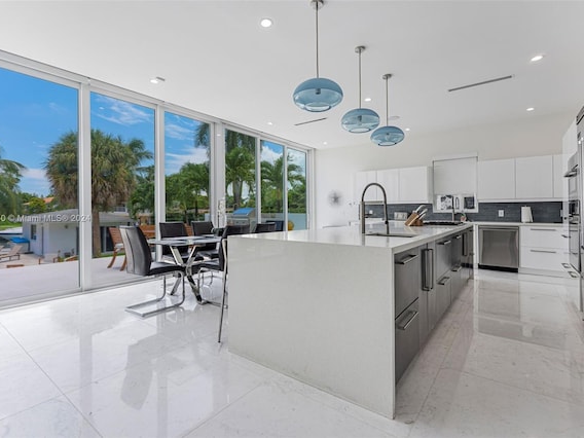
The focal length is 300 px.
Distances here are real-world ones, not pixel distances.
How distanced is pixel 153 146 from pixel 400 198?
16.4 ft

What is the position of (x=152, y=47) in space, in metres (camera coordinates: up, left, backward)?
(1.78, 1.45, -3.06)

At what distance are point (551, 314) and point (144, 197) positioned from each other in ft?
17.3

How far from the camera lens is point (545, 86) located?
13.3 ft

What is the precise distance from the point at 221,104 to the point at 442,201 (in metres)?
4.83

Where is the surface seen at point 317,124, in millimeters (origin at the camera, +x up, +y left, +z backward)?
(1861, -496, -5852)

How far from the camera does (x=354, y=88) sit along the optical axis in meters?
4.08

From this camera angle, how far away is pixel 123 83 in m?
3.91

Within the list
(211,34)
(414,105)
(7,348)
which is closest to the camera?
(7,348)

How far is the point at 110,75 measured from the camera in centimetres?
367

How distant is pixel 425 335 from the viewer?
2080 mm

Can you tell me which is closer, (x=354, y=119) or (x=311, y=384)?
(x=311, y=384)

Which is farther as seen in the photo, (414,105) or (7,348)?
(414,105)

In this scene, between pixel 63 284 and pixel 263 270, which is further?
pixel 63 284

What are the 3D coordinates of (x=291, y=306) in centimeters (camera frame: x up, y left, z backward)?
(-54, 0, -183)

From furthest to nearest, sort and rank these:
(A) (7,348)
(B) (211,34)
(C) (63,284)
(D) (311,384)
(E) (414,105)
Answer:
(E) (414,105) > (C) (63,284) > (B) (211,34) > (A) (7,348) > (D) (311,384)

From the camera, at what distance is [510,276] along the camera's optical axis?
482cm

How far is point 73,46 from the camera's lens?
303 cm

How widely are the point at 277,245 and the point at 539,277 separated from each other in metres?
5.03

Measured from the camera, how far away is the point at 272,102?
464 centimetres

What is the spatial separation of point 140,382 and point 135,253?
1686mm

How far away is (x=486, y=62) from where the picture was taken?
3.38m

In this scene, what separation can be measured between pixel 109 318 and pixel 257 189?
13.6ft
